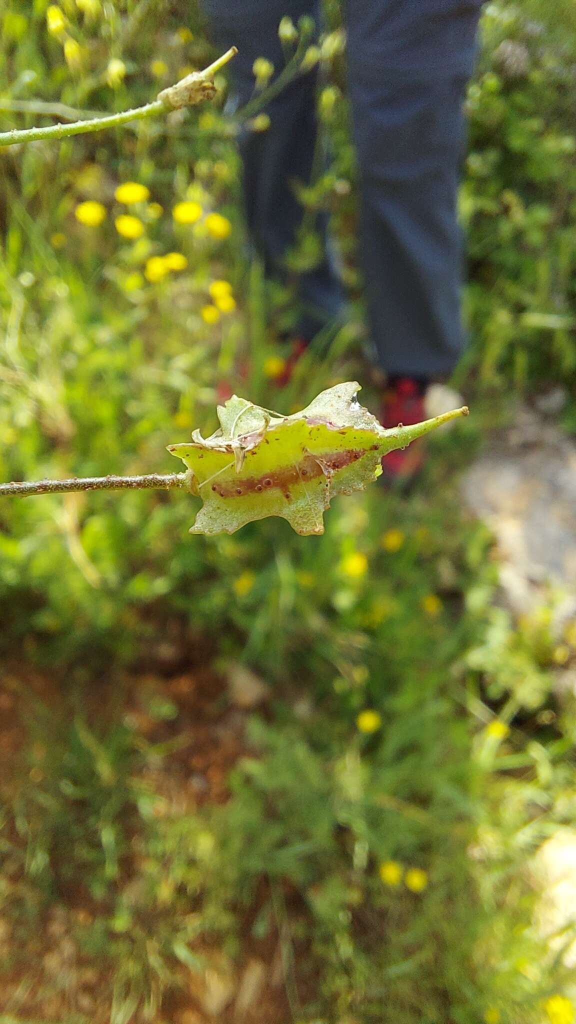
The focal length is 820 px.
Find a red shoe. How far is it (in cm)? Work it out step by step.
Location: (405, 416)
Opposite edges: (401, 483), (405, 377)
Span in the image = sqrt((405 - 401)^2 + (483 - 377)^2) = 106 px
Actual span: about 16.0 cm
Distance from the camera = focal length * actual span / span in the image = 820 * 16.0 / 106 = 123.8 cm
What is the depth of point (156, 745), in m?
1.011
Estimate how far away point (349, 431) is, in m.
0.386
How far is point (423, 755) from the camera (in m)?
1.002
